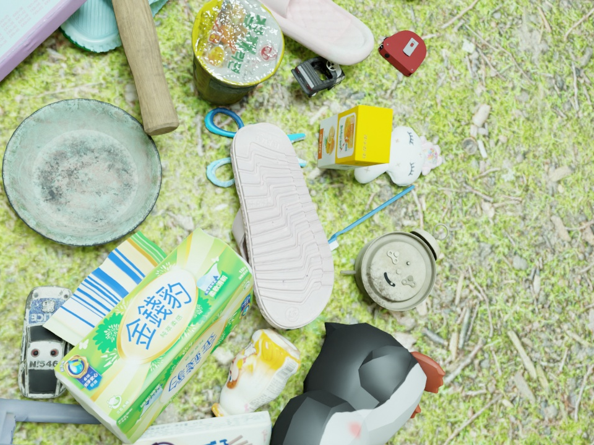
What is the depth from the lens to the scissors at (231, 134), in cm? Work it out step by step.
Edges: (207, 165), (306, 165)
True size across the line of sight ≈ 11.8 cm
Size in pixels = 306 − 207 = 99 px
Focal length ≈ 570 px
Distance = focal length × true size ÷ size in pixels = 570 × 11.8 ÷ 99 = 67.9 cm
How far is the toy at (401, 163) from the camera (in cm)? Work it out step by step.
Edges: (412, 128), (360, 183)
True size across the line of sight ≈ 9.5 cm
Size in pixels = √((412 − 360)² + (183 − 128)²) = 76 px
Distance = focal length × true size ÷ size in pixels = 570 × 9.5 ÷ 76 = 71.2 cm
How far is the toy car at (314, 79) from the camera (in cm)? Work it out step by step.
Edges: (301, 88), (338, 64)
True size across the line of sight ≈ 5.4 cm
Size in pixels = √((338 − 301)² + (88 − 64)²) = 44 px
Distance = focal length × true size ÷ size in pixels = 570 × 5.4 ÷ 44 = 70.0 cm
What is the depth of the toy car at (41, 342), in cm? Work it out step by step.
Edges: (52, 286), (40, 398)
True size across the line of sight ≈ 11.4 cm
Size in pixels = √((52 − 40)² + (398 − 286)²) = 113 px
Distance = focal length × true size ÷ size in pixels = 570 × 11.4 ÷ 113 = 57.5 cm
